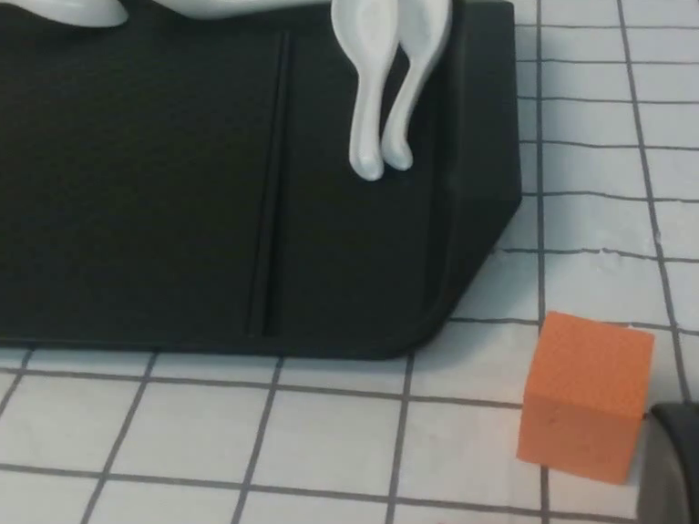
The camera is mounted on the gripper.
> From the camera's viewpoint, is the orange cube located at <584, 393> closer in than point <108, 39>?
Yes.
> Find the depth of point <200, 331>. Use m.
0.313 m.
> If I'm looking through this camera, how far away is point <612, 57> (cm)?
44.0 cm.
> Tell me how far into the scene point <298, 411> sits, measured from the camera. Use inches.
11.3 in.
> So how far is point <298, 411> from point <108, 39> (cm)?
29.1 cm.
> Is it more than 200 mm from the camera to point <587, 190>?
Yes.
